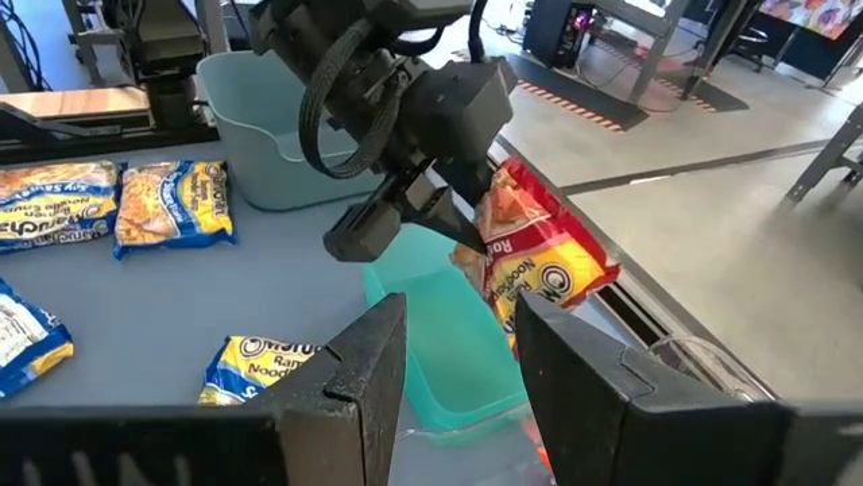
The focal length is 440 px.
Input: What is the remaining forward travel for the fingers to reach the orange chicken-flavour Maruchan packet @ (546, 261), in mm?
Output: 166 millimeters.
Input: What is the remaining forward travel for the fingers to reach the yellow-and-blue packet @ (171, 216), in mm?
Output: 312 millimeters.
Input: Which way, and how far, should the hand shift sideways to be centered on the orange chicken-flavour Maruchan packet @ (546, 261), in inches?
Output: 2.6 inches to the right.
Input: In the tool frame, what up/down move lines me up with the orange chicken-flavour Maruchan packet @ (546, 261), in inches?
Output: 2.2 inches down.
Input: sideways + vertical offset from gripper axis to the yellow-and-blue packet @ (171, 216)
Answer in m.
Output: 0.263 meters to the left, 0.072 meters down.
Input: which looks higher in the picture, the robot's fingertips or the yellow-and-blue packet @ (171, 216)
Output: The yellow-and-blue packet @ (171, 216).
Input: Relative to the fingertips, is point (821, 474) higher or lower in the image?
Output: Lower.
